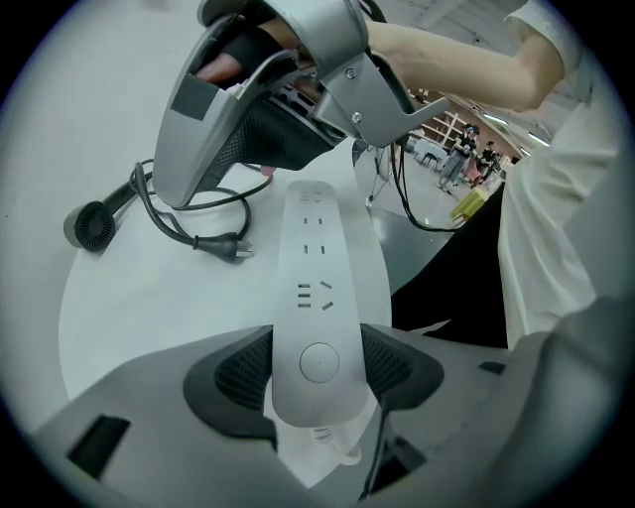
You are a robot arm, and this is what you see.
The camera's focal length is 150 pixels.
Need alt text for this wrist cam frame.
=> A gripper holds a white power strip over a white table, with a black plug and cord lying nearby.
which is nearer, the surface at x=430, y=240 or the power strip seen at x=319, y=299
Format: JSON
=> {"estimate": "power strip seen at x=319, y=299"}
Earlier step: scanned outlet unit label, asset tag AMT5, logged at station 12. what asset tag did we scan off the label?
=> AMT5
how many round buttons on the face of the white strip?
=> One
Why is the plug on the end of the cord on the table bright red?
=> It isn't red, it's black.
